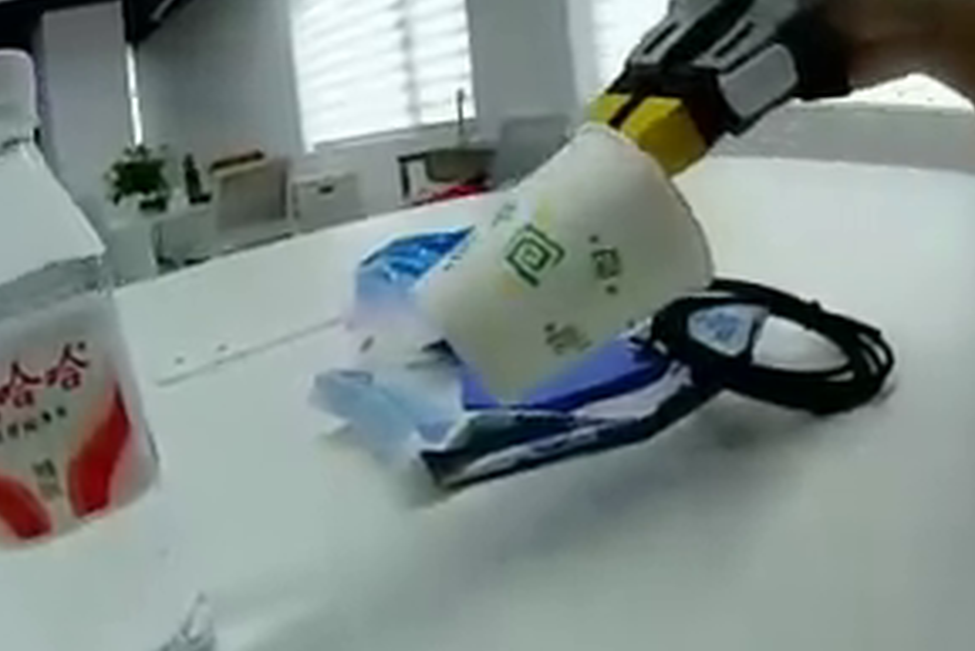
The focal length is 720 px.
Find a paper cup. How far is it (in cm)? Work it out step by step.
Pixel: (595, 241)
Endpoints: (466, 359), (670, 183)
Size in the image = √((670 - 466)² + (359 - 183)²) = 269 px
Physical size ≈ 8.3 cm
Distance from the camera = focal length × physical size / size in the image = 720 × 8.3 / 269 = 22.2 cm
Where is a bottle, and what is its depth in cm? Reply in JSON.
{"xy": [25, 359], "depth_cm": 12.1}
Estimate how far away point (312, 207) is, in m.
3.166
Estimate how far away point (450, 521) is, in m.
0.253
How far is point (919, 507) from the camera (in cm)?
23.3
